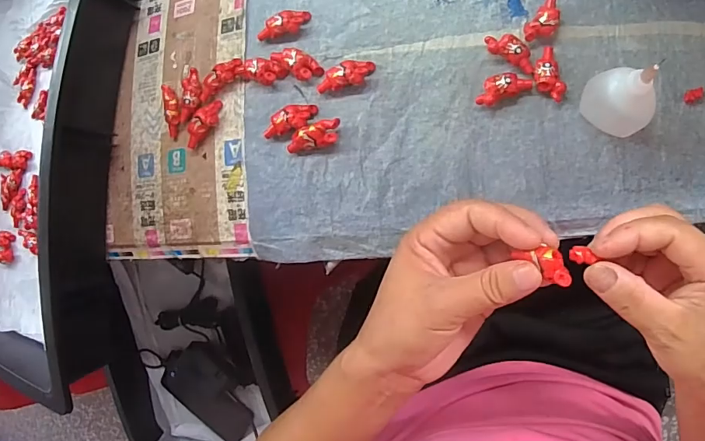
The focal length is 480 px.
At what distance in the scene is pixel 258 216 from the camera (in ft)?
1.184

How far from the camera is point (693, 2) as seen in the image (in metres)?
0.259

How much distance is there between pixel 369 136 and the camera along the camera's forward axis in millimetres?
334

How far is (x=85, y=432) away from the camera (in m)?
1.460

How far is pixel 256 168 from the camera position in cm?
35.9

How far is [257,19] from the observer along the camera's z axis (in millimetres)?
360

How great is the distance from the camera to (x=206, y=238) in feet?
1.240

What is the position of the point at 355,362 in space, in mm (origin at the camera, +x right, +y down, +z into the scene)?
(-1, 84, 279)

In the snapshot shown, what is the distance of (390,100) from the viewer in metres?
0.329

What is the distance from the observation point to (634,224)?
208 mm

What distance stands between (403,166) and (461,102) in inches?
2.37

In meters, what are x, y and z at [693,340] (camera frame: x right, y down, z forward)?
(0.173, 0.067, 0.198)

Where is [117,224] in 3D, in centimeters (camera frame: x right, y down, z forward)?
(-22.1, 0.6, 40.8)
